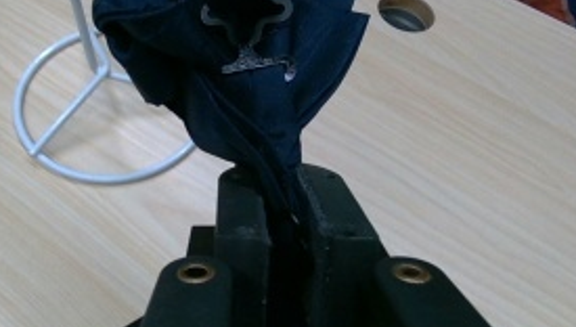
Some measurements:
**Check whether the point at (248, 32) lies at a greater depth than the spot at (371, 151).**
No

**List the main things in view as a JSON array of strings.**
["black gripper jaws", "dark navy fabric item", "white wire stand", "light wood-grain tabletop", "round hole in the tabletop"]

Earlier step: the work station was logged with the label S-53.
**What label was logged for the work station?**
The work station was logged as S-53.

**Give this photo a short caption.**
Gripper holding dark navy fabric

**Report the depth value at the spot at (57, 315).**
It's roughly 0.232 metres from the lens.

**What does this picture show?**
A black gripper pinches a dark navy fabric item with a silvery design on it, above a pale wood-grain table with a white wire stand nearby.

